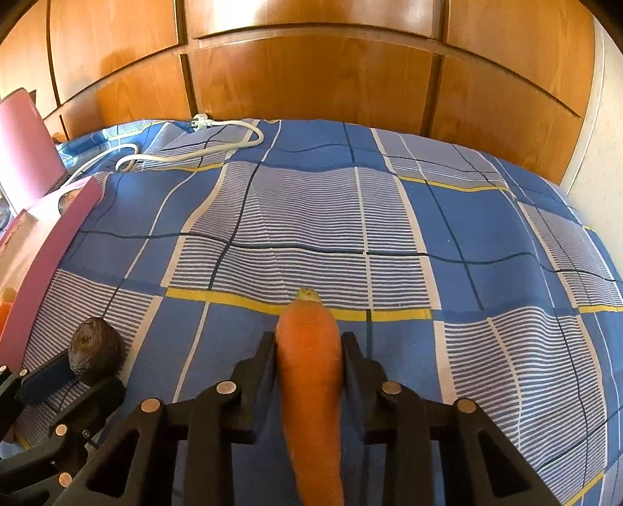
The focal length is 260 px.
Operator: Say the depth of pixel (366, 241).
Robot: 17.4 cm
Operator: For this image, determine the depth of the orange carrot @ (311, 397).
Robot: 8.8 cm
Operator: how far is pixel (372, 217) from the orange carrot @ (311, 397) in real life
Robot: 14.0 cm
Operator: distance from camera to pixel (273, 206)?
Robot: 20.2 cm
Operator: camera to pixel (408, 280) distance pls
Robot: 15.0 cm
